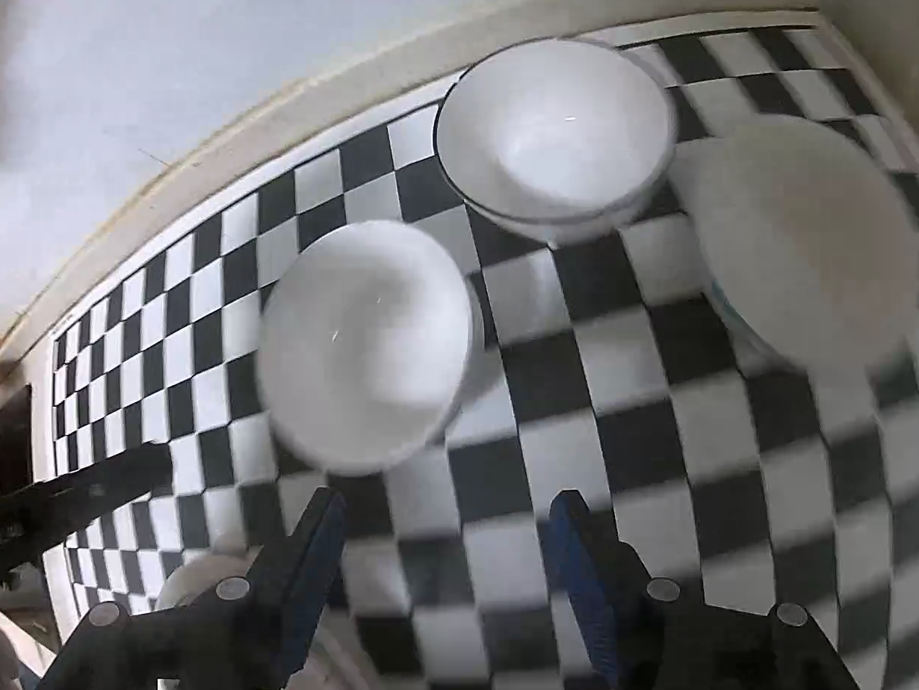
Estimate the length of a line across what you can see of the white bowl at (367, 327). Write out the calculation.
Actual span ≈ 12.4 cm
Edges: (330, 469), (397, 222)
Span in the image = √((397 − 330)² + (469 − 222)²) = 256 px
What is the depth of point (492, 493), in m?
0.220
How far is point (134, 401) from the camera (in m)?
0.336
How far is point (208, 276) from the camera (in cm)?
31.6
